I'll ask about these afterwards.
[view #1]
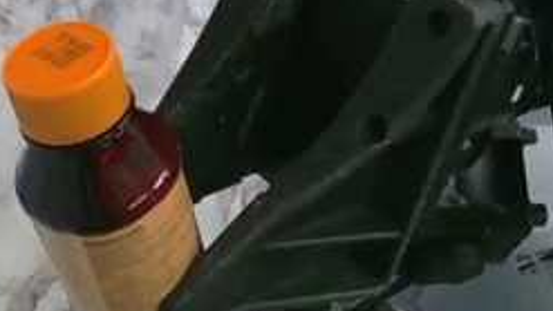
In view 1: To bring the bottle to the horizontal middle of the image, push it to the right.
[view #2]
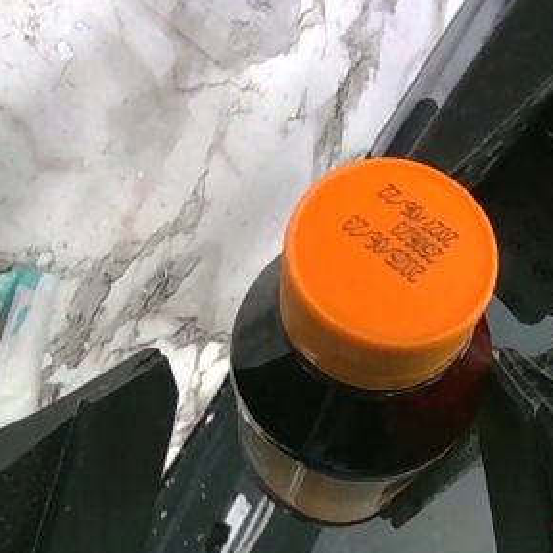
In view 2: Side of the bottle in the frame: right.
